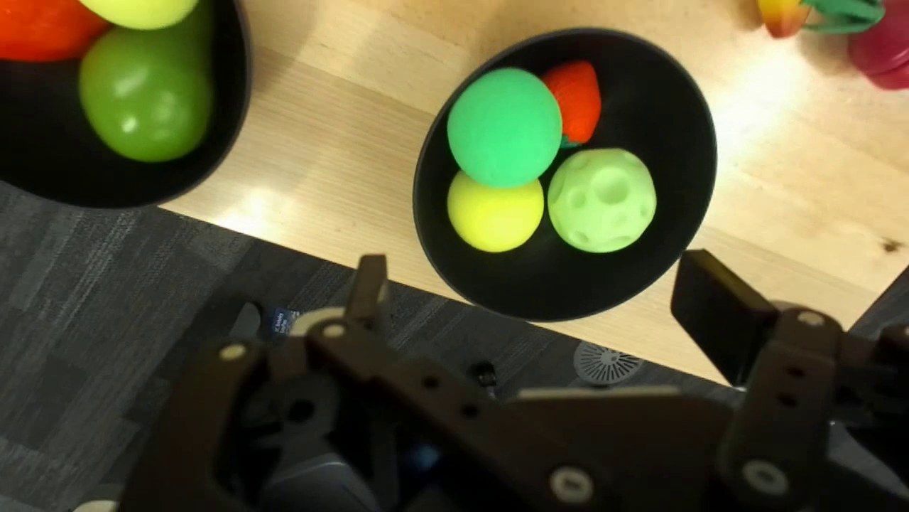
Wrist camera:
| the dimpled pale green ball located at (601, 201) observed depth | 29.9 centimetres |
| the dimpled pale green ball located at (601, 201) aperture needed | 6.3 centimetres |
| the yellow ball located at (494, 212) depth (from camera) | 30.3 centimetres |
